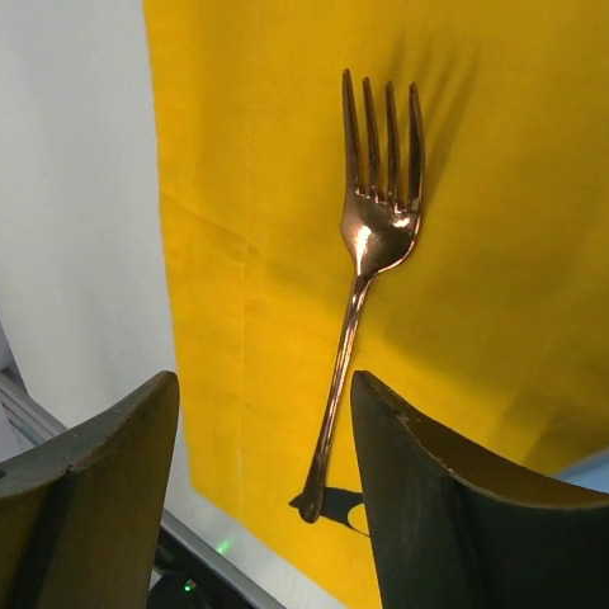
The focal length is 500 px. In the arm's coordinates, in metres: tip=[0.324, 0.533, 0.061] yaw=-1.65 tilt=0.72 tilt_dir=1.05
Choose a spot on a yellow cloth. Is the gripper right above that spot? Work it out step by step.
Yellow cloth: at (525, 326)
Spot straight below the gripper: (327, 323)
Offset right in the image: about 0.059 m
Offset up in the image: about 0.026 m
Image right, in the arm's axes = (cos(yaw), sin(yaw)) = (cos(-1.65), sin(-1.65)) = (-0.079, -0.997)
Image up, in the arm's axes = (-sin(yaw), cos(yaw)) = (0.997, -0.079)
Move = offset right * image right + offset up * image up = 0.059 * (-0.079, -0.997) + 0.026 * (0.997, -0.079) = (0.021, -0.061) m
Goal = tip + move = (0.324, 0.533) + (0.021, -0.061) = (0.345, 0.472) m
Distance to move = sqrt(0.021^2 + (-0.061)^2) = 0.065 m
Lined up (within 0.02 m)? 0.065 >= 0.02, so no
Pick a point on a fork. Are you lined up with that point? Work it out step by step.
Fork: at (379, 218)
Spot straight below the gripper: (327, 323)
Offset right in the image: about 0.015 m
Offset up in the image: about 0.044 m
Image right, in the arm's axes = (cos(yaw), sin(yaw)) = (cos(-1.65), sin(-1.65)) = (-0.079, -0.997)
Image up, in the arm's axes = (-sin(yaw), cos(yaw)) = (0.997, -0.079)
Move = offset right * image right + offset up * image up = 0.015 * (-0.079, -0.997) + 0.044 * (0.997, -0.079) = (0.043, -0.018) m
Goal = tip + move = (0.324, 0.533) + (0.043, -0.018) = (0.367, 0.515) m
Distance to move = sqrt(0.043^2 + (-0.018)^2) = 0.047 m
Lined up (within 0.02 m)? 0.047 >= 0.02, so no
